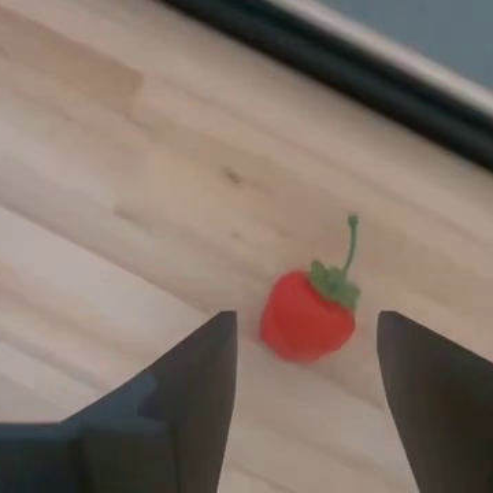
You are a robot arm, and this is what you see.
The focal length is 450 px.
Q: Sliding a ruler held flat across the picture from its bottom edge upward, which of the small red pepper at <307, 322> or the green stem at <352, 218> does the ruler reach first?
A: the small red pepper
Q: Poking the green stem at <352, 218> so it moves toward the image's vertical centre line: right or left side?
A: right
